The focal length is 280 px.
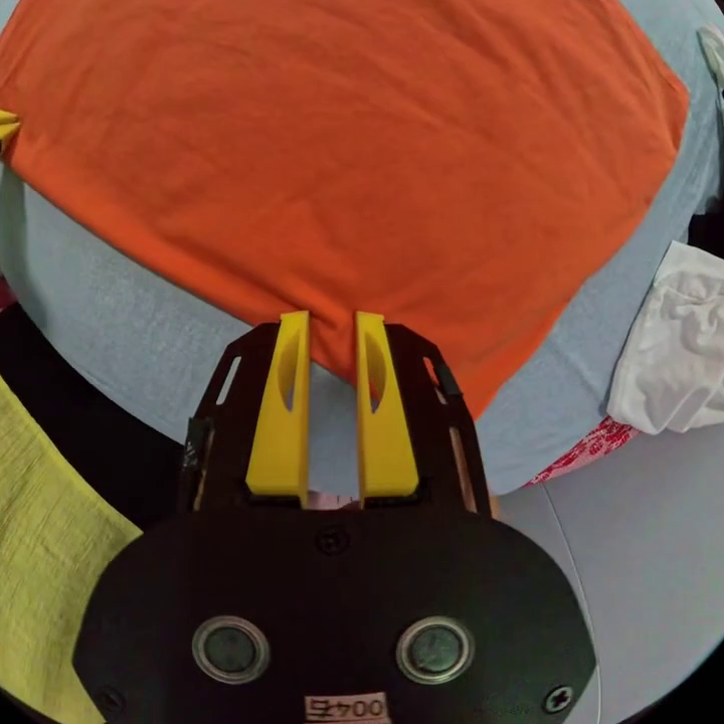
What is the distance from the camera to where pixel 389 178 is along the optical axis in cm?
16.0

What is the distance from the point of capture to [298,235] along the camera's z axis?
7.03 inches

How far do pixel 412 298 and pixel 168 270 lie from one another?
0.197 meters

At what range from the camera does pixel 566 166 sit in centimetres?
14.7

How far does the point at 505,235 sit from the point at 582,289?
0.116 metres

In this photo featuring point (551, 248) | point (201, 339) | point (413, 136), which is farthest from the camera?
point (201, 339)

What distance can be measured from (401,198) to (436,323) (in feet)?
0.322

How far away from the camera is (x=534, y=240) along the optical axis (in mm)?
178

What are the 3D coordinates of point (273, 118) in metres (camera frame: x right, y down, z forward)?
(-0.055, -0.157, 0.131)

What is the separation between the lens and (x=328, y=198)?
0.545 feet

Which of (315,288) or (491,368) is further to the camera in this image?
(491,368)

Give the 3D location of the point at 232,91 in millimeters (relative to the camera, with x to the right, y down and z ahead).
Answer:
(-83, -177, 116)

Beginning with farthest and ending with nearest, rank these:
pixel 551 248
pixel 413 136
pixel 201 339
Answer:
pixel 201 339 > pixel 551 248 > pixel 413 136

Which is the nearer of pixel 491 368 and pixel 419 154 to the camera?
pixel 419 154

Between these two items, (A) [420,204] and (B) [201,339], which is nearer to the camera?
(A) [420,204]

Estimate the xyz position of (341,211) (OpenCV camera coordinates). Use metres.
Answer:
(-0.013, -0.101, 0.171)

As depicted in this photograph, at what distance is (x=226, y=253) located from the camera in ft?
0.593

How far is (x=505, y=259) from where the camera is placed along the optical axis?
0.188 m

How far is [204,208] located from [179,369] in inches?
6.60

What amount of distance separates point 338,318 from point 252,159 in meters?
0.131

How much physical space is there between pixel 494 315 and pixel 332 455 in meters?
0.242

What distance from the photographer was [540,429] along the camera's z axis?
1.093 ft

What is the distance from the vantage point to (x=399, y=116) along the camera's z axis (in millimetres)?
136
